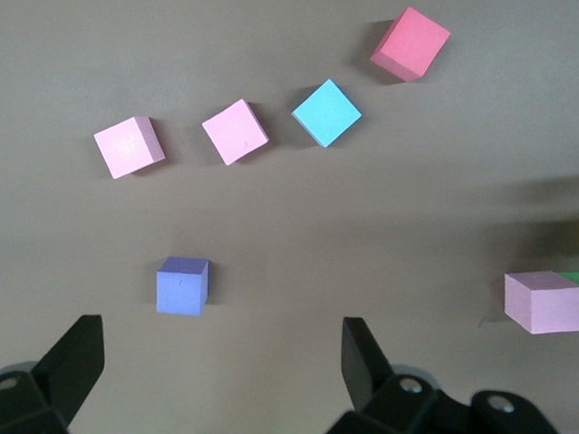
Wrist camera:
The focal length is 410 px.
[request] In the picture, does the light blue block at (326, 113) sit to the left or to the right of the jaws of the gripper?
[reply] Right.
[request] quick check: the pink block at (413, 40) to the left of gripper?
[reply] No.
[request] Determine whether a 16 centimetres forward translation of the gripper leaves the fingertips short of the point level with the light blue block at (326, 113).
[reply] Yes.
